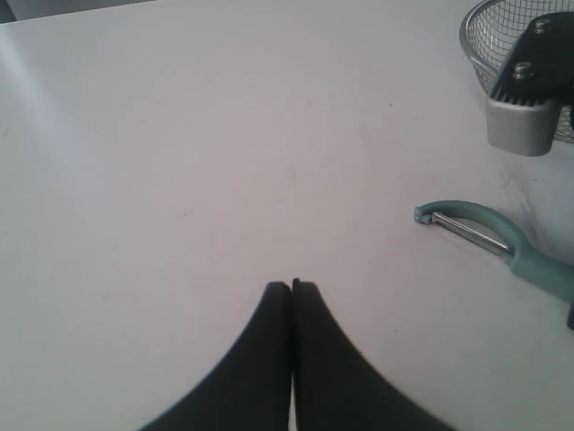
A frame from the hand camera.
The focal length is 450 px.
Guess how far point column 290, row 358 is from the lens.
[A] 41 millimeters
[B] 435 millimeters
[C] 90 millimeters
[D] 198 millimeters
C
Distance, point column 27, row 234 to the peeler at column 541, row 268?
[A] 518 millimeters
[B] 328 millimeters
B
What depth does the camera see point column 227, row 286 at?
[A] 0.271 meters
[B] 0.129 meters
A
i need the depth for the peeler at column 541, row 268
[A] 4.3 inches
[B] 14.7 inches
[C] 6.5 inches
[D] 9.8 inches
D
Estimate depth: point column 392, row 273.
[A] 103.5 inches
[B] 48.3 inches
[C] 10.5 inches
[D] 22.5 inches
C
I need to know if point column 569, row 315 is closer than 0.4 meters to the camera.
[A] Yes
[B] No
A
